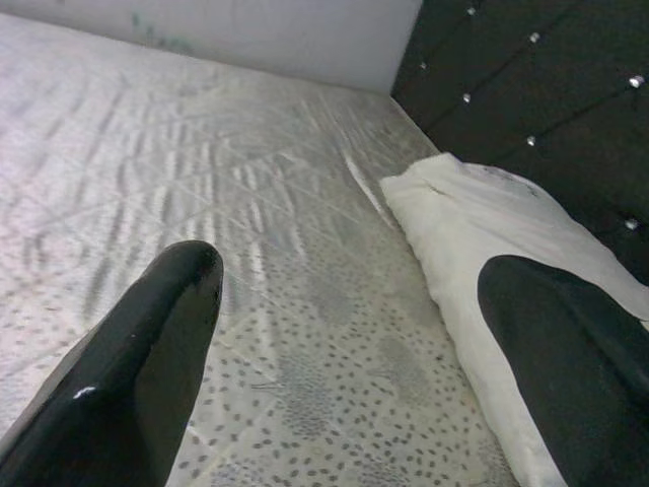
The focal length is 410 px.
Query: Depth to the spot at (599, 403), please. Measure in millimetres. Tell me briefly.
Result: Measured from the camera, the spot at (599, 403) is 65 millimetres away.
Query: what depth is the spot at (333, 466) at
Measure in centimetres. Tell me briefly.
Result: The estimated depth of the spot at (333, 466) from the camera is 41.7 centimetres.
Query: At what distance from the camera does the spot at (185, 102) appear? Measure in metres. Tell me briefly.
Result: The spot at (185, 102) has a depth from the camera of 0.972 metres.
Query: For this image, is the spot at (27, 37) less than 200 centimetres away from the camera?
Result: Yes
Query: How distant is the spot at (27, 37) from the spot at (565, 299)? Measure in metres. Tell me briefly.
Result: Straight-line distance, the spot at (565, 299) to the spot at (27, 37): 1.319 metres.
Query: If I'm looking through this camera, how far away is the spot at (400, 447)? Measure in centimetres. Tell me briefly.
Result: In camera coordinates, the spot at (400, 447) has a depth of 45.4 centimetres.
